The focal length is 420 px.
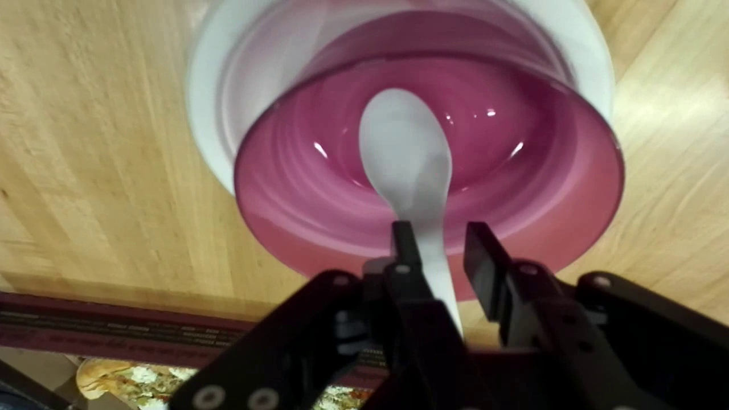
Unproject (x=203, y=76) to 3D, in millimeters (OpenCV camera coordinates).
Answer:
(-56, -45, 144)

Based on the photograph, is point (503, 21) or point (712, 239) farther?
point (712, 239)

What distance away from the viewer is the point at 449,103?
16.8 cm

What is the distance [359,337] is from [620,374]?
0.213 feet

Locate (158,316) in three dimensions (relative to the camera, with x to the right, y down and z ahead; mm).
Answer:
(-170, 92, 345)

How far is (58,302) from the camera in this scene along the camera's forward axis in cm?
34.3

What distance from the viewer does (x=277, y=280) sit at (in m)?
0.30

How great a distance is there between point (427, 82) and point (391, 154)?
0.03m

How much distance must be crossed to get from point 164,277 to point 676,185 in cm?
32.3

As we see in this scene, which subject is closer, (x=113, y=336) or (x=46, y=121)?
(x=46, y=121)

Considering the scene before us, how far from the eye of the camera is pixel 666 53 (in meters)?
0.15

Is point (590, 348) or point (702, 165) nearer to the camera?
point (590, 348)

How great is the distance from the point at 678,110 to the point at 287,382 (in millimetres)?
183

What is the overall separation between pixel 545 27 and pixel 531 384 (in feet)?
0.33

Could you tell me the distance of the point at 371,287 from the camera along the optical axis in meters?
0.12

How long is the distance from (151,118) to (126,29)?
44mm

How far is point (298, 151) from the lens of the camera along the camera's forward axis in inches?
6.58

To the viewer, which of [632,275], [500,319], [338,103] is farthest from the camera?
[632,275]

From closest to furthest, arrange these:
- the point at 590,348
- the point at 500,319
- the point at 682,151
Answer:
1. the point at 590,348
2. the point at 500,319
3. the point at 682,151

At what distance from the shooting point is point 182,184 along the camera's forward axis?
0.747ft

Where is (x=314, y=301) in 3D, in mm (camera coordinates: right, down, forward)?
(-13, 25, 108)

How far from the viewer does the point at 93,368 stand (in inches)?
15.79

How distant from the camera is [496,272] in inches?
5.42
